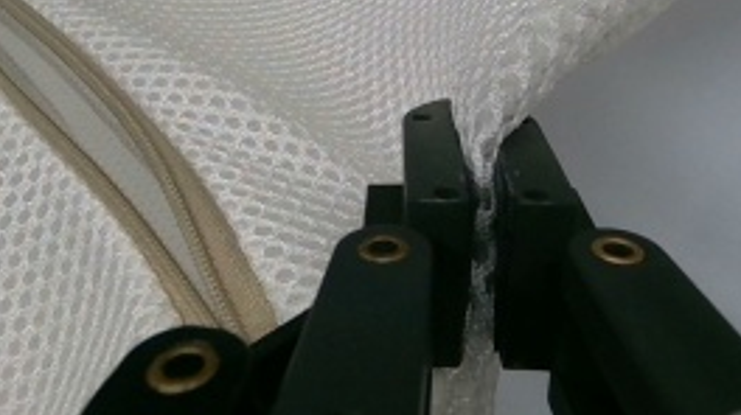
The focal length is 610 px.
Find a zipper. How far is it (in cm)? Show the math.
Location: (79, 110)
Edges: (17, 107), (83, 51)
Apparent size = √((83 - 17)² + (107 - 51)²) = 87 px
Real size ≈ 2.3 cm
Distance from the camera = focal length × real size / apparent size = 610 × 2.3 / 87 = 16.1 cm
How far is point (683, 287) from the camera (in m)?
0.063
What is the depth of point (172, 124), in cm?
12.8
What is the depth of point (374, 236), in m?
0.073
